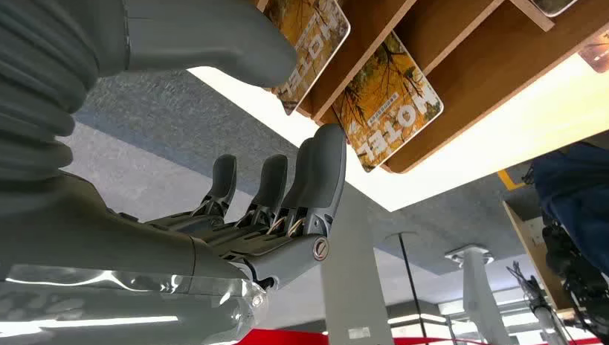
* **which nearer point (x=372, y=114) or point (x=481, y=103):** point (x=481, y=103)
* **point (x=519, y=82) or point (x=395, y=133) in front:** point (x=519, y=82)
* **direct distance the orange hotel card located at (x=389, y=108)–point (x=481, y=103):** 3.9 cm
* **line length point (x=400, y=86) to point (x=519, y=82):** 4.6 cm
